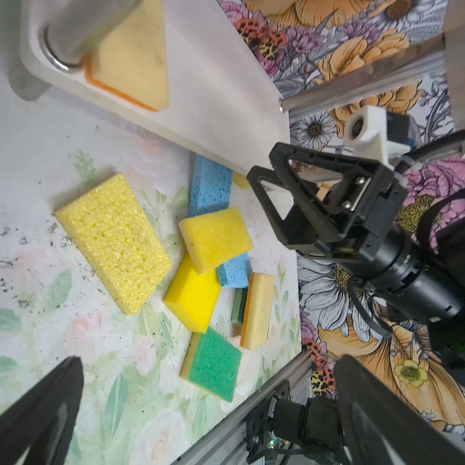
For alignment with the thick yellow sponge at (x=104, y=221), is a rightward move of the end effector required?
no

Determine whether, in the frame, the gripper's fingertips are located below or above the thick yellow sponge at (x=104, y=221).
below

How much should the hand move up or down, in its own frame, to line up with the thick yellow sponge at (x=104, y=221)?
down 0.9 inches

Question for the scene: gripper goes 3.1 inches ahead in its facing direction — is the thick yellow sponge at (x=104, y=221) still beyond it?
yes

